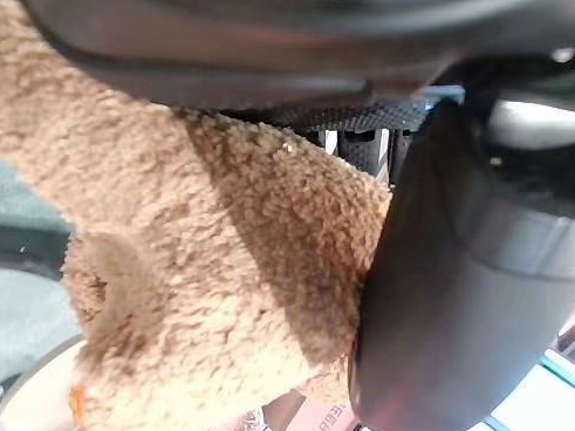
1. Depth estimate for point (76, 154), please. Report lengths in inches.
About 3.0 in.
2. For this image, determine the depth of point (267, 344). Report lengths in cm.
About 7.0 cm.
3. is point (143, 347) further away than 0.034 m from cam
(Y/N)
Y.
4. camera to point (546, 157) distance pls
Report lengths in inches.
About 2.0 in.
